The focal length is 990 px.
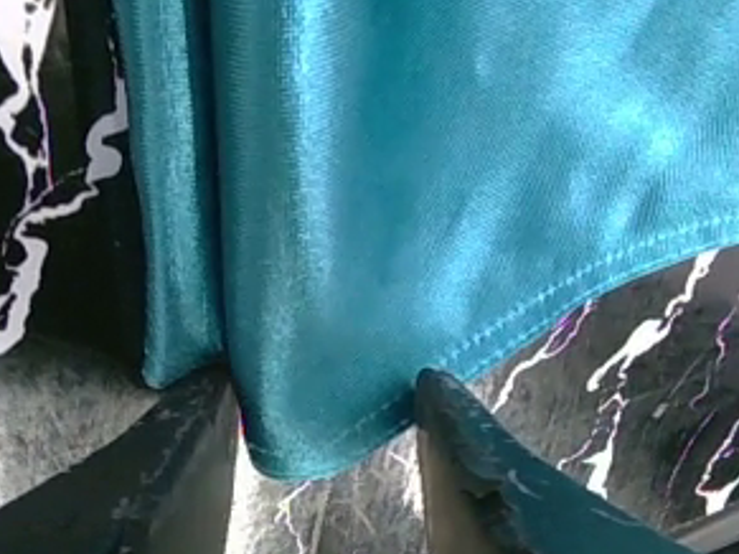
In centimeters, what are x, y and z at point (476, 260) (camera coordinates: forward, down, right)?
(16.1, -0.3, 1.7)

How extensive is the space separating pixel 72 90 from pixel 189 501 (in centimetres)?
4.9

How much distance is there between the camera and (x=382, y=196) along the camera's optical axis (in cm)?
14.2

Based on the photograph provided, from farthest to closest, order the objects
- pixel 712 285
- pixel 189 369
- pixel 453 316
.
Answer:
1. pixel 712 285
2. pixel 453 316
3. pixel 189 369

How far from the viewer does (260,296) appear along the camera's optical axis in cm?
13.2

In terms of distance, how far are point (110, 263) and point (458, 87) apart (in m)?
0.054

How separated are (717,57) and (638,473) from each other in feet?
0.386

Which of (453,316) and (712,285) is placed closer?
(453,316)

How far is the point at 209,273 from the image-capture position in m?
0.132

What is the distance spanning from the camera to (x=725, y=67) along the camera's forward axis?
0.168 m

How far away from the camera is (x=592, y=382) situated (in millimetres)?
211

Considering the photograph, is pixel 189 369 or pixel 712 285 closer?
pixel 189 369

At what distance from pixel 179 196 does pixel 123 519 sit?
0.050 metres

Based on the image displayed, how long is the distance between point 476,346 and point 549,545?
9.1 centimetres

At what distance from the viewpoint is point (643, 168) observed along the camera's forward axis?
6.70 inches

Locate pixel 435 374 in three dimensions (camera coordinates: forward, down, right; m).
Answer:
(0.149, 0.015, 0.010)

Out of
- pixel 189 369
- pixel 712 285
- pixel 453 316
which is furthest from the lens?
pixel 712 285

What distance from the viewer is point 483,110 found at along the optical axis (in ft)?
0.479

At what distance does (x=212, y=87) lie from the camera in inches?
4.68

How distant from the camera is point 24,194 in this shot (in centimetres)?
11.7

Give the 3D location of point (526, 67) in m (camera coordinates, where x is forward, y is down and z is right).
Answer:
(0.146, -0.031, 0.023)

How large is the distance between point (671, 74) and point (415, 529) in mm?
103
